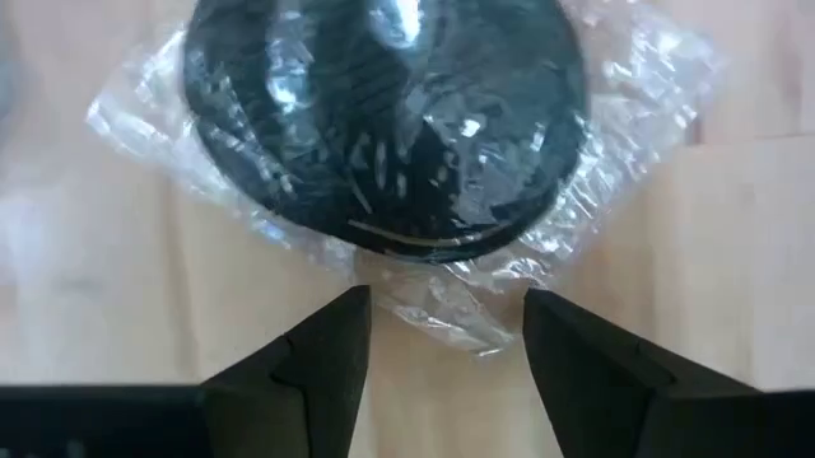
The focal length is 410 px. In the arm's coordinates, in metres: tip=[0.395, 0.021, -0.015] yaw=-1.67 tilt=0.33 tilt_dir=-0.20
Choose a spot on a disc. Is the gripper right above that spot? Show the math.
Disc: at (383, 115)
Going straight down, the gripper lands at: (447, 301)
Offset right in the picture ≈ -0.016 m
Offset up in the picture ≈ 0.045 m
Picture right, in the arm's axes = (cos(yaw), sin(yaw)) = (cos(-1.67), sin(-1.67)) = (-0.099, -0.995)
Picture up, in the arm's axes = (-sin(yaw), cos(yaw)) = (0.995, -0.099)
Move = offset right × picture right + offset up × picture up = -0.016 × (-0.099, -0.995) + 0.045 × (0.995, -0.099) = (0.046, 0.011) m
Goal = tip + move = (0.395, 0.021) + (0.046, 0.011) = (0.441, 0.032) m
Distance to move = √(0.046² + 0.011²) = 0.047 m
Lined up (within 0.02 m)? 0.047 ≥ 0.02, so no
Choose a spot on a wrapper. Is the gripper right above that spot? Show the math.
Wrapper: at (447, 299)
Going straight down, the gripper lands at: (447, 301)
Offset right in the picture ≈ -0.001 m
Offset up in the picture ≈ 0.001 m
Picture right, in the arm's axes = (cos(yaw), sin(yaw)) = (cos(-1.67), sin(-1.67)) = (-0.099, -0.995)
Picture up, in the arm's axes = (-sin(yaw), cos(yaw)) = (0.995, -0.099)
Move = offset right × picture right + offset up × picture up = -0.001 × (-0.099, -0.995) + 0.001 × (0.995, -0.099) = (0.001, 0.001) m
Goal = tip + move = (0.395, 0.021) + (0.001, 0.001) = (0.396, 0.022) m
Distance to move = √(0.001² + 0.001²) = 0.001 m
Lined up (within 0.02 m)? 0.001 < 0.02, so yes
